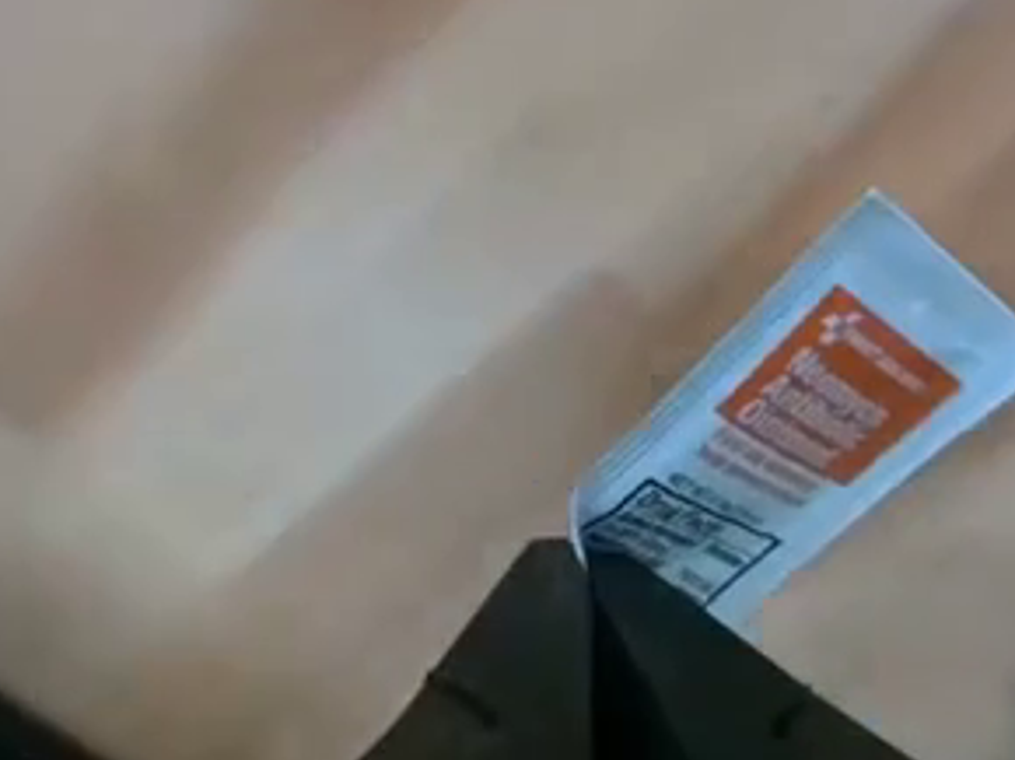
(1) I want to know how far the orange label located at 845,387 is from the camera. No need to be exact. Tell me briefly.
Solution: It's 11 cm away.
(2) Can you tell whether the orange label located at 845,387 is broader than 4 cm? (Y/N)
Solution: N
